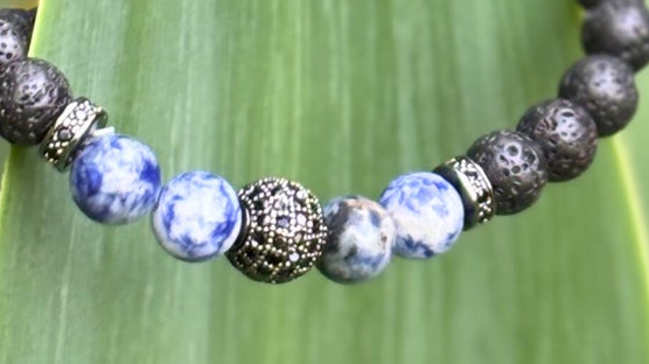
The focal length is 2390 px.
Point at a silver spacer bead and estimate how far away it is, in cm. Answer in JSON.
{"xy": [279, 231], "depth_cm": 22.4}
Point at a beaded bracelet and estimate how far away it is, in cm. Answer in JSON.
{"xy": [283, 204], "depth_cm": 22.5}
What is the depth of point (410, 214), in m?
0.227
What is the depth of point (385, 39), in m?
0.224
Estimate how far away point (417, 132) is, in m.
0.232
